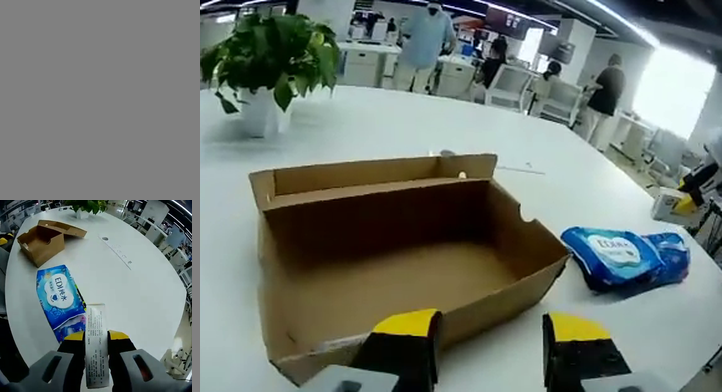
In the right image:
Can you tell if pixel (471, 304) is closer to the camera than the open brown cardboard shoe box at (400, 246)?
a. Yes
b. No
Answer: a
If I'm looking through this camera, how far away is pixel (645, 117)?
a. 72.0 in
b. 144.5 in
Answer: b
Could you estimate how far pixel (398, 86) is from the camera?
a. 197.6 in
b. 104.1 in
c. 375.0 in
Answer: b
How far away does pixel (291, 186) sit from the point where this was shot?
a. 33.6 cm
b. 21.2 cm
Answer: a
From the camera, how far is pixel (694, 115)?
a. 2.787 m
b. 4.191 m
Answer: a
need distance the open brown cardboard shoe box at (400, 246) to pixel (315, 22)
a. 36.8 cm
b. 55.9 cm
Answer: b
